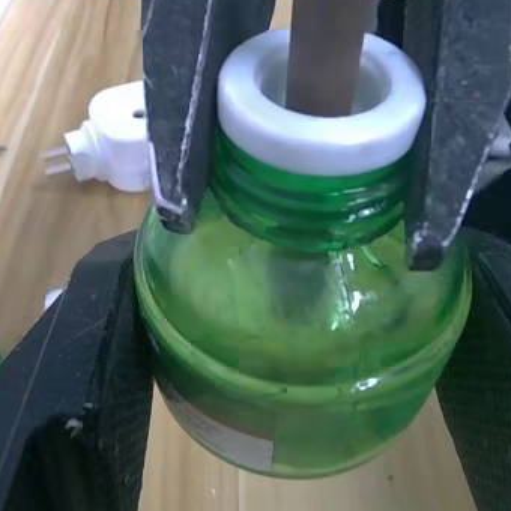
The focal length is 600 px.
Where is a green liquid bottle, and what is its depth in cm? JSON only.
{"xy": [304, 347], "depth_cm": 6.3}
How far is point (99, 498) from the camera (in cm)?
6.2
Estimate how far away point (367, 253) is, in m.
0.064
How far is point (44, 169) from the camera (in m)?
0.364
